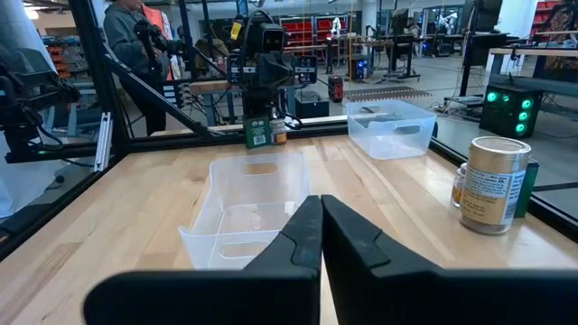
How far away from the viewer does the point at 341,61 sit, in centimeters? It's roughly 446.3 cm from the lens.
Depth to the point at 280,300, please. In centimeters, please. Its depth is about 3.5 cm.
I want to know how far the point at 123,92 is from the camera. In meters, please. Looks like 0.794 m.
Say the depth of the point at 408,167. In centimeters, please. It's roughly 55.4 cm from the lens.
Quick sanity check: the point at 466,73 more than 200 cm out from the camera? yes
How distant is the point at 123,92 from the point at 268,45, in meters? Somewhere around 0.465 m.
